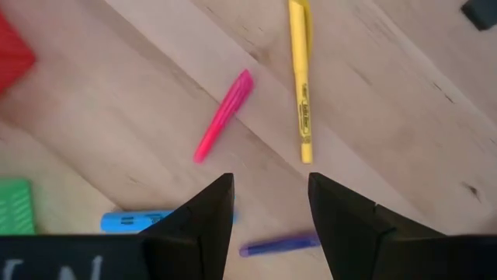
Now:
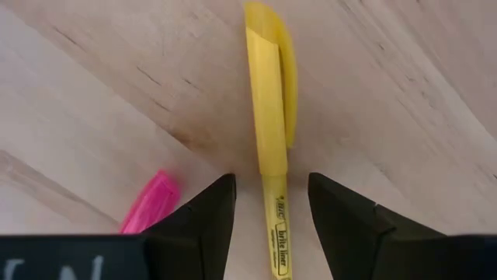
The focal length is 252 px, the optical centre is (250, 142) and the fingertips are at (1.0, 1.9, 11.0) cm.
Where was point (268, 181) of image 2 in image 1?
[298, 74]
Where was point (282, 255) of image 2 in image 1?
[305, 120]
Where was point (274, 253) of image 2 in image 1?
[301, 119]
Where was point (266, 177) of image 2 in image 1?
[297, 72]
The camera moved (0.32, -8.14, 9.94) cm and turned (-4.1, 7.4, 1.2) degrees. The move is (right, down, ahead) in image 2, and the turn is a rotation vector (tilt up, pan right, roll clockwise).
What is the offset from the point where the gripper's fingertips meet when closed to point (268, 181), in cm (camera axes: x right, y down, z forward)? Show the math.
Same point in image 1: (298, 74)
Lens distortion: small
Without the rotation = (298, 74) rotated by (4.1, -7.4, -1.2) degrees = (264, 55)
Parallax in y = 55 − 181 = -126 px
Pixels from centre = 55 − 142 = -87 px
Depth = (focal length × move down − pixels from centre × move ahead) ÷ parallax = (252 × (-8.14) − (-87) × 9.94) ÷ (-126) = (-2051.28 − (-864.78)) ÷ (-126) = -1186.5 ÷ (-126) = 9.4 cm
Right of the camera = (x − centre x) × depth ÷ focal length = (268 − 250) × 9.4 ÷ 252 = 0.7 cm
Down from the camera = (y − centre y) × depth ÷ focal length = (181 − 142) × 9.4 ÷ 252 = 1.5 cm
From the fingertips = (right, down, depth) − fingertips = (0.7, 1.5, 9.4) − (1.0, 1.9, 11.0) = (-0.3, -0.4, -1.6) cm
Between the fingers? yes
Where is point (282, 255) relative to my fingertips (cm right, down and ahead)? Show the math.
Same point in image 1: (305, 120)
Lens distortion: small
Without the rotation = (305, 120) rotated by (4.1, -7.4, -1.2) degrees = (271, 101)
Parallax in y = 101 − 255 = -154 px
Pixels from centre = 101 − 142 = -41 px
Depth = (focal length × move down − pixels from centre × move ahead) ÷ parallax = (252 × (-8.14) − (-41) × 9.94) ÷ (-154) = (-2051.28 − (-407.54)) ÷ (-154) = -1643.74 ÷ (-154) = 10.7 cm
Right of the camera = (x − centre x) × depth ÷ focal length = (282 − 250) × 10.7 ÷ 252 = 1.4 cm
Down from the camera = (y − centre y) × depth ÷ focal length = (255 − 142) × 10.7 ÷ 252 = 4.8 cm
From the fingertips = (right, down, depth) − fingertips = (1.4, 4.8, 10.7) − (1.0, 1.9, 11.0) = (0.4, 2.9, -0.3) cm
Between the fingers? no
